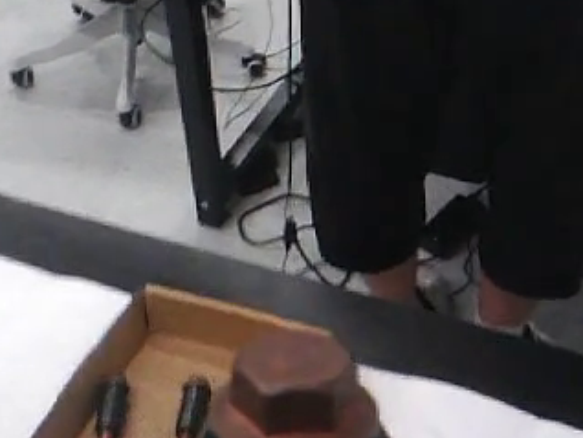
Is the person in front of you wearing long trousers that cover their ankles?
No, they're wearing shorts.
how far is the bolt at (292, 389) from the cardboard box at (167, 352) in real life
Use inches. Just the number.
23
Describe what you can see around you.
A large reddish-brown bolt-like object is close to you, next to an open cardboard box with two dark, ridged items in it, on a white surface with a dark edge. Beyond that, a person in black shorts stands on a pale floor with tangled cables. A wheeled chair base and a dark table leg are in the background.
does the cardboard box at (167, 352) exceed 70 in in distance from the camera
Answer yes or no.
No.
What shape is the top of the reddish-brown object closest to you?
Its top is hexagonal, like the head of a large bolt.
